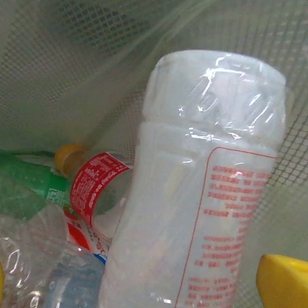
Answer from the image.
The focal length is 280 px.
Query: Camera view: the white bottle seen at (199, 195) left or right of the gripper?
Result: Right.
